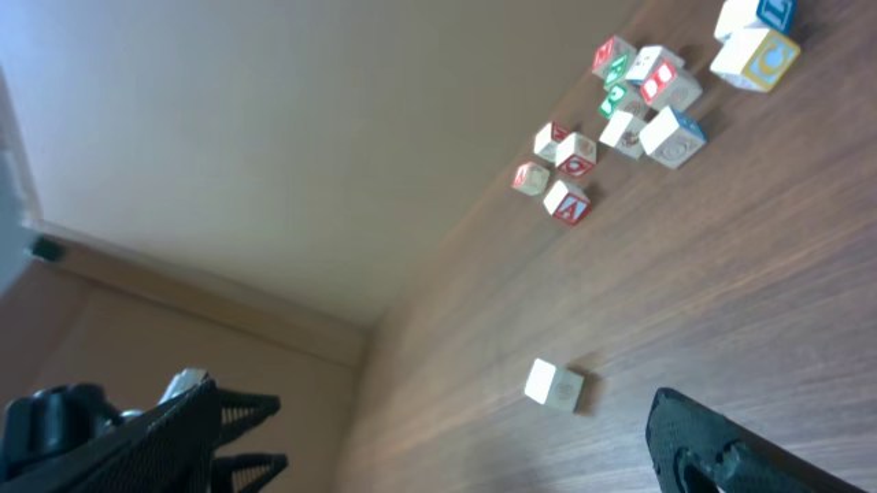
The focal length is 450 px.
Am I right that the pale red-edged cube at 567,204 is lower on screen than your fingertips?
no
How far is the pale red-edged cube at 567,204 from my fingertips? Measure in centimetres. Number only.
37.0
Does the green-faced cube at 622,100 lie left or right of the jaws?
right
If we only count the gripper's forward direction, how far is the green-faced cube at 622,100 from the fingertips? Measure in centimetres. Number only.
34.8
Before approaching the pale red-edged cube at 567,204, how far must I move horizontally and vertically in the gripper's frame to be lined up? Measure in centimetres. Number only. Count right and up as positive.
(12.8, -7.3)
